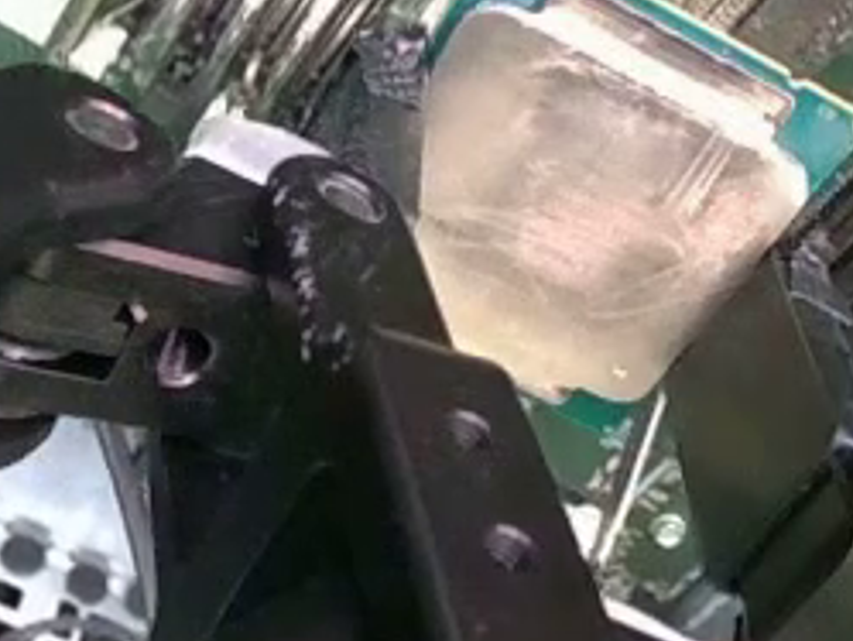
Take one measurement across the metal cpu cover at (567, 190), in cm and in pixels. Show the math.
Real size ≈ 3.9 cm
Edges: (424, 111), (730, 280)
Apparent size = sqrt((730 - 424)^2 + (280 - 111)^2) = 350 px
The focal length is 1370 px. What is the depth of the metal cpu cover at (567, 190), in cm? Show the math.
Distance from the camera = focal length * real size / apparent size = 1370 * 3.9 / 350 = 15.3 cm
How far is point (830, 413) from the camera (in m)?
0.129
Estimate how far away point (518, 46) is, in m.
0.136
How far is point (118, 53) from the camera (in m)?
0.224
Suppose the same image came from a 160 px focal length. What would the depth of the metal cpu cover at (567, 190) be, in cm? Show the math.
Distance from the camera = focal length * real size / apparent size = 160 * 3.9 / 350 = 1.8 cm
